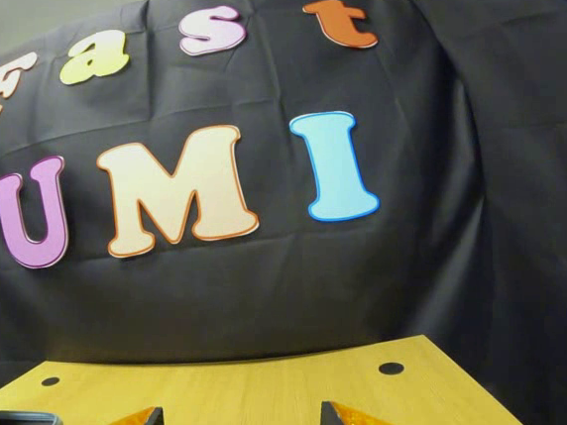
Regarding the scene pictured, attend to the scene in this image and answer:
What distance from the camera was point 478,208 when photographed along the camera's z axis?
82.3 cm

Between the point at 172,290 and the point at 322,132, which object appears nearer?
the point at 172,290

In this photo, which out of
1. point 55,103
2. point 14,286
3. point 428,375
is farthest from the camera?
point 55,103

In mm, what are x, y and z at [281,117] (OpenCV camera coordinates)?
(0, -292, 820)

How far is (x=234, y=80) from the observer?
0.833 metres

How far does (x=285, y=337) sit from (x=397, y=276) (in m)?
0.342

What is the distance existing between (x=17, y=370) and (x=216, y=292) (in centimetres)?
74.7

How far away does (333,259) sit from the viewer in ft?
2.501

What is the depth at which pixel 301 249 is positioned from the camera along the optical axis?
0.759m

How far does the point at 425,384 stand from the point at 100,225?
2.850ft

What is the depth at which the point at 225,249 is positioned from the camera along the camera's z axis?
0.740 metres

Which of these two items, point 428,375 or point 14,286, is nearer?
point 428,375

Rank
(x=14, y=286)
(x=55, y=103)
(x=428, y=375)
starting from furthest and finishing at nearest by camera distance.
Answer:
(x=55, y=103) → (x=14, y=286) → (x=428, y=375)

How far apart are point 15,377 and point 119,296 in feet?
1.822

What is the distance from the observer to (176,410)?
0.480m

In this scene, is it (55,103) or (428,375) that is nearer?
(428,375)

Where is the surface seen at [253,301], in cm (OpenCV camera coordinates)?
(-7.1, 24.3, 73.1)

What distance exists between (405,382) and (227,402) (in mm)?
377

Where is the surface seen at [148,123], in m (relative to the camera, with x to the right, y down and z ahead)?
(-0.353, -0.292, 0.783)

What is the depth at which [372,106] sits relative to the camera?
84.5cm

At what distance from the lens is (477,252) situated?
797 mm

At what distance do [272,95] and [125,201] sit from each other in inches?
19.93

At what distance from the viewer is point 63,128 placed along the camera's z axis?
0.732 metres
